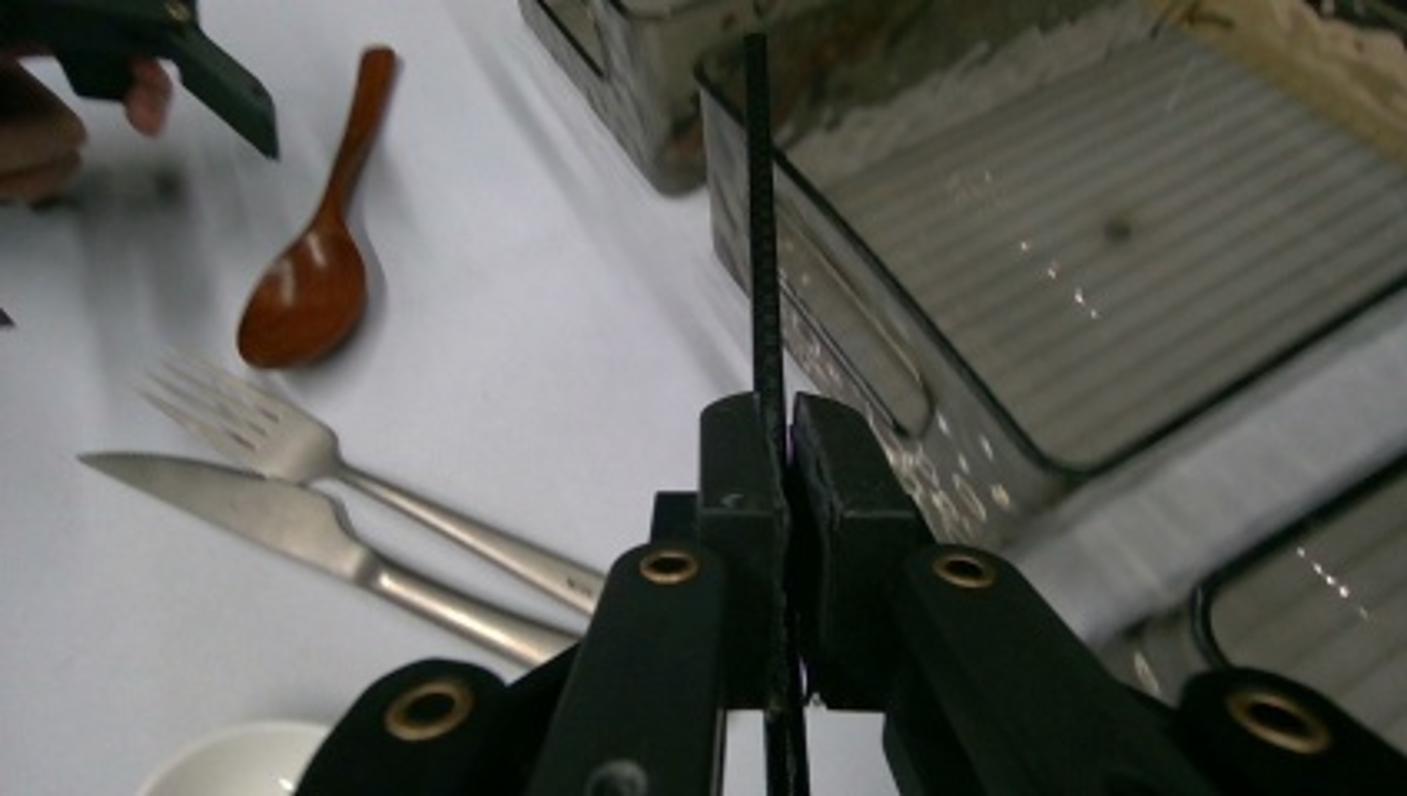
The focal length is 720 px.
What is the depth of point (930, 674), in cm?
6.1
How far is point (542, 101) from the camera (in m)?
0.321
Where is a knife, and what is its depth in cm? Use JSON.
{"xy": [277, 512], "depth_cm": 22.5}
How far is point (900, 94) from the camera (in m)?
0.261
